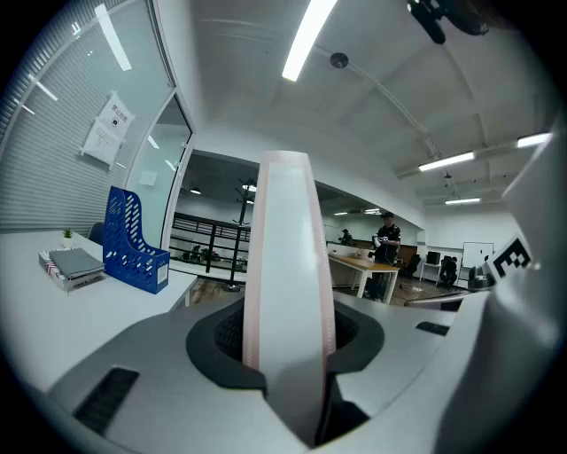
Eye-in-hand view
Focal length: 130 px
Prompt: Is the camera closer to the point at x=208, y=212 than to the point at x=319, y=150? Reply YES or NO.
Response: NO

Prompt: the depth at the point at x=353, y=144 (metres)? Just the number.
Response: 2.78

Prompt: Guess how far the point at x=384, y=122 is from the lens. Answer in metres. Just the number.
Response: 2.13

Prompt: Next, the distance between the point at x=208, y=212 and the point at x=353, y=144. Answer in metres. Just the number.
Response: 5.85

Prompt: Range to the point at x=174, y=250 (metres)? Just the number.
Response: 2.12

